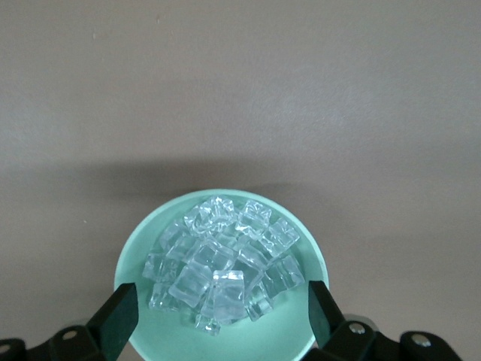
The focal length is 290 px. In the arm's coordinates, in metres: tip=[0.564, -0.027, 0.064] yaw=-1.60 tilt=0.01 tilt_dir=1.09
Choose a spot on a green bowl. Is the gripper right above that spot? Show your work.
Green bowl: pixel (281, 336)
Going straight down, the gripper lands at: (227, 257)
Error right in the picture ≈ 0.038 m
Error up in the picture ≈ -0.054 m
Picture right, in the arm's axes = (cos(yaw), sin(yaw)) = (cos(-1.60), sin(-1.60)) = (-0.029, -1.000)
Picture up, in the arm's axes = (-sin(yaw), cos(yaw)) = (1.000, -0.029)
Move = error right × picture right + error up × picture up = 0.038 × (-0.029, -1.000) + (-0.054) × (1.000, -0.029) = (-0.055, -0.036) m
Target = tip + move = (0.564, -0.027) + (-0.055, -0.036) = (0.509, -0.063) m
Distance to move = √((-0.055)² + (-0.036)²) = 0.066 m
Lined up (within 0.02 m)? 0.066 ≥ 0.02, so no
